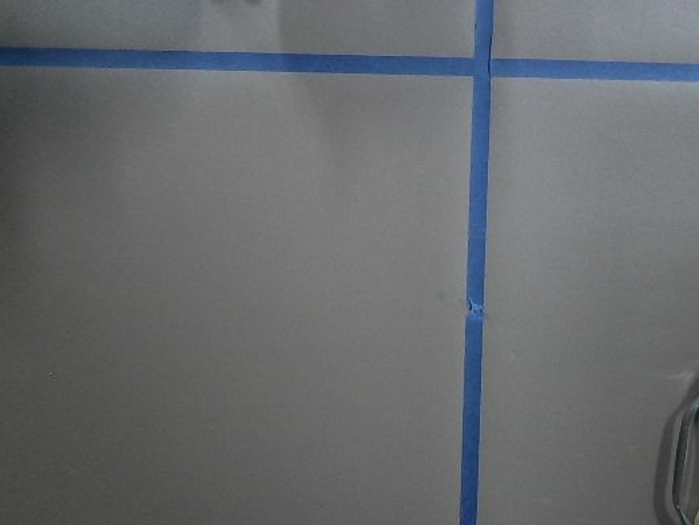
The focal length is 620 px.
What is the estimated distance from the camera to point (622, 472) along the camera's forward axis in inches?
13.99

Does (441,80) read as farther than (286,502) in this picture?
No

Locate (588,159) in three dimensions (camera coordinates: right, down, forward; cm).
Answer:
(13.3, -5.7, 34.0)

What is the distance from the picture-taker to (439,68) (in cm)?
33.7

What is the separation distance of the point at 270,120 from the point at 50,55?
0.124 metres

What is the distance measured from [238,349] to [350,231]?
91mm

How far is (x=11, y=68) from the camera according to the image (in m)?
0.341

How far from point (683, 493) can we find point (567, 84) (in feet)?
0.796

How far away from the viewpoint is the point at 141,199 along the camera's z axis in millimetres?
346

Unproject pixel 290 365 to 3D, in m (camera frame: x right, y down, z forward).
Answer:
(-0.033, 0.058, 0.353)

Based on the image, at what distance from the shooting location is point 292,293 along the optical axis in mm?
350

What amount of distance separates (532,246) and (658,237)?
0.233 ft

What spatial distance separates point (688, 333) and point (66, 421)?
356 millimetres

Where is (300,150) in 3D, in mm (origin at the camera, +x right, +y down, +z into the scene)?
(-27, -62, 342)

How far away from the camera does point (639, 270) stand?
13.57 inches

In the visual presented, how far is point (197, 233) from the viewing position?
0.347 meters

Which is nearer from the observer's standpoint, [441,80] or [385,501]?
[441,80]

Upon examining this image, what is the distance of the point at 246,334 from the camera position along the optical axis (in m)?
0.352

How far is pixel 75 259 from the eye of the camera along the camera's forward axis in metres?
0.350

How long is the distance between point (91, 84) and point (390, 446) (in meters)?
0.260
